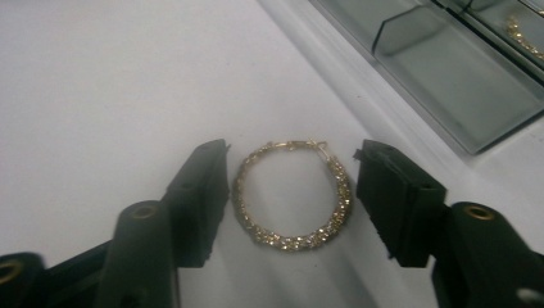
**What's the camera's distance to the surface at <498, 125>?**
12.0 centimetres

**Determine whether the surface at <112, 196> is positioned farther from the camera than the surface at <511, 94>. (Y/N)**
N

**Quick one: depth of the surface at <302, 281>?**
9.3 centimetres

**What's the distance from my viewpoint to the surface at <80, 202>?**
10.5 centimetres

**What's the 3D distance the surface at <171, 248> to the surface at <112, 196>?**
6.4 centimetres

**What's the camera depth reading for the surface at <171, 248>?**
5.6 centimetres

**Tell me the distance between the surface at <335, 225> and the surface at <302, 281>.**
2.3 centimetres

**Camera distance of the surface at <335, 225>?**
10.2 centimetres

